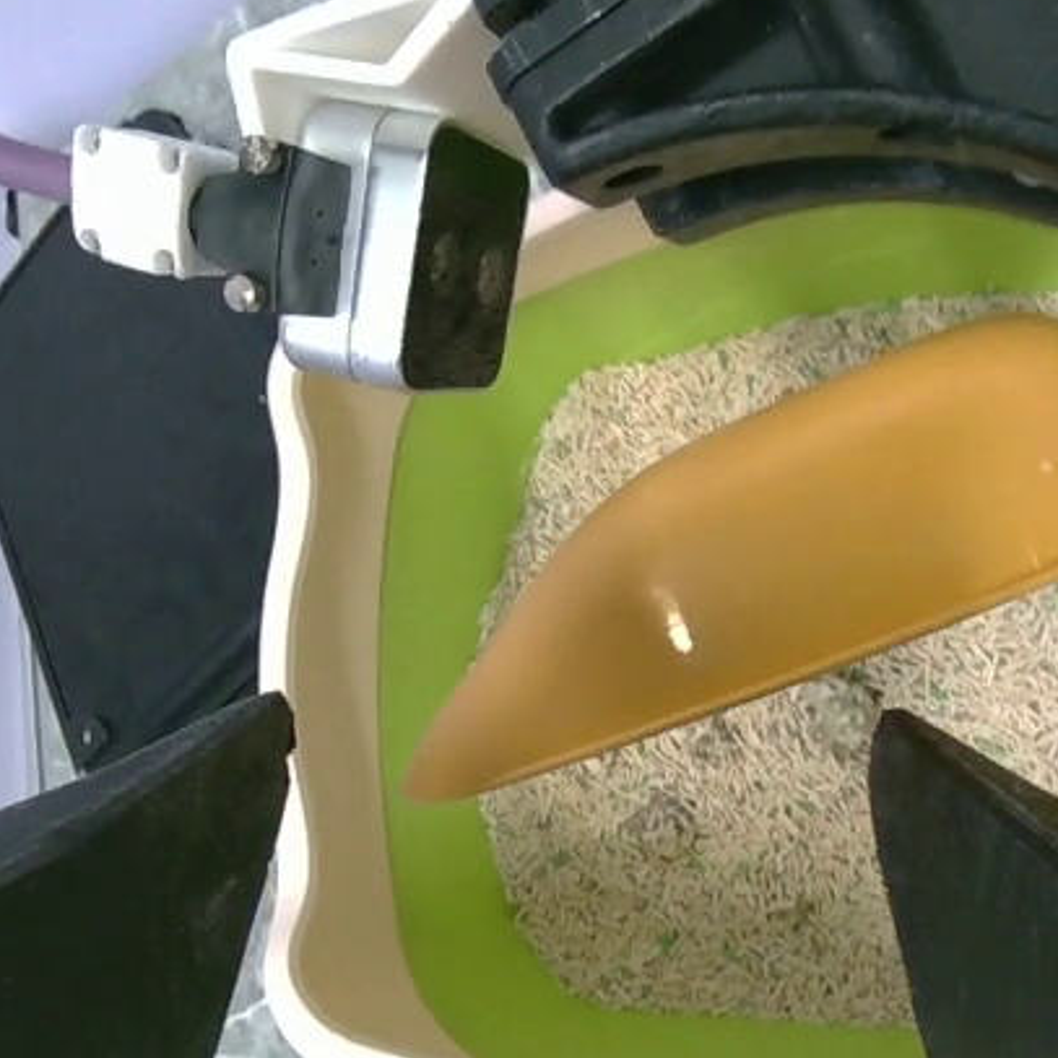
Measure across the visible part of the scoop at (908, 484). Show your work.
Actual size: about 3.1 cm
Edge pixels: (877, 360), (944, 625)
Apparent size = sqrt((944 - 877)^2 + (625 - 360)^2) = 273 px
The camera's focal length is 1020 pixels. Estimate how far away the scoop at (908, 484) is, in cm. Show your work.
Distance from the camera = focal length * actual size / apparent size = 1020 * 3.1 / 273 = 11.6 cm
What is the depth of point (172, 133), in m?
0.52
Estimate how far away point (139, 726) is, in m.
0.46
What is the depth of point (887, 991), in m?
0.33
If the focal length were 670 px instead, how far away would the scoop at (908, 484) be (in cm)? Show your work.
Distance from the camera = focal length * actual size / apparent size = 670 * 3.1 / 273 = 7.6 cm
